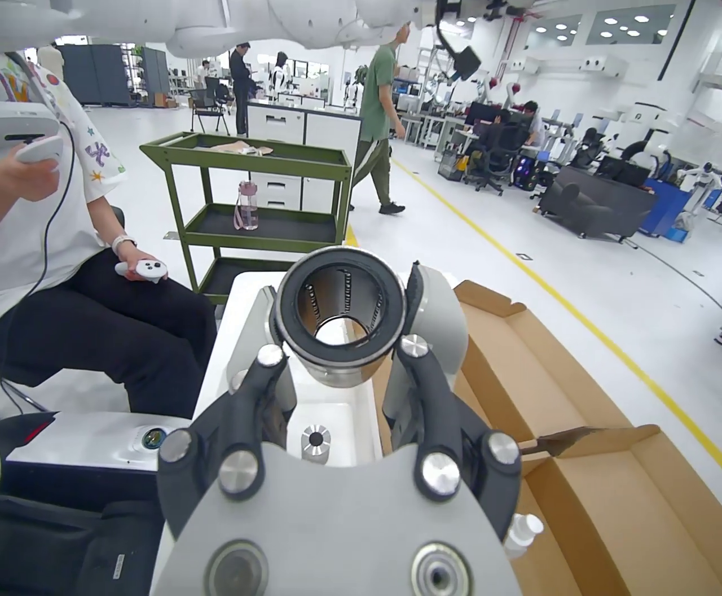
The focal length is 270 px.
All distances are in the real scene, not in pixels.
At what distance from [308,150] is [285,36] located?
767 millimetres

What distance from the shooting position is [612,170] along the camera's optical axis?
2831 millimetres

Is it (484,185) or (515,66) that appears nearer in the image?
(484,185)

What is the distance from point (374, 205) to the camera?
2863 millimetres

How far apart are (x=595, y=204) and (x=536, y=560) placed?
12.314 ft

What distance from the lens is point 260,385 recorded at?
3.11 inches

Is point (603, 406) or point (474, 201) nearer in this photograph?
point (603, 406)

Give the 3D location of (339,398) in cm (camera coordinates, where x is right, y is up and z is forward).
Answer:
(-2.3, -18.1, 43.0)

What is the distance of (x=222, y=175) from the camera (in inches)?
113.13

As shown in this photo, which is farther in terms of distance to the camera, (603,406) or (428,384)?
(603,406)

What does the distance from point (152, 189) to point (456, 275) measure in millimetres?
2756

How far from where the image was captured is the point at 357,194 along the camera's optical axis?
305.2cm

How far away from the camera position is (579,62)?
15.571 ft

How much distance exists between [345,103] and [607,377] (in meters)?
5.57

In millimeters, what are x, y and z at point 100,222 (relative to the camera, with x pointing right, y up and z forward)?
(-650, 159, 658)

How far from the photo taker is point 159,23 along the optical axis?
1.098 feet

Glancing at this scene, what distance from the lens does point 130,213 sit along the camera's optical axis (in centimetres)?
203.0
